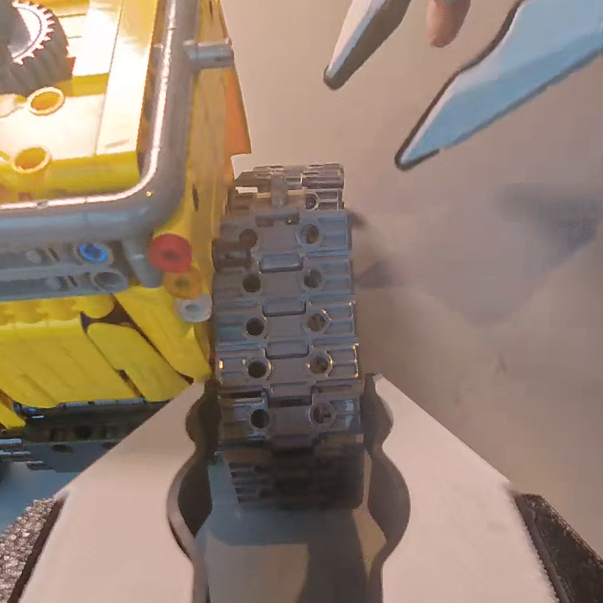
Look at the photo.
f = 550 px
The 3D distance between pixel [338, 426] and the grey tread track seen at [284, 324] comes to 0.03m.
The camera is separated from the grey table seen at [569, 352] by 0.21m.
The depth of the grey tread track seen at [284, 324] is 0.15m.
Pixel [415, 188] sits 0.27m from the camera.
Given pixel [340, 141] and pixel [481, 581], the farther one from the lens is pixel [340, 141].
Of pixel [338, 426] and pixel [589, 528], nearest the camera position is pixel [338, 426].
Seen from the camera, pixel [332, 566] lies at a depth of 0.16m.
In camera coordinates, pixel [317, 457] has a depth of 0.14m.
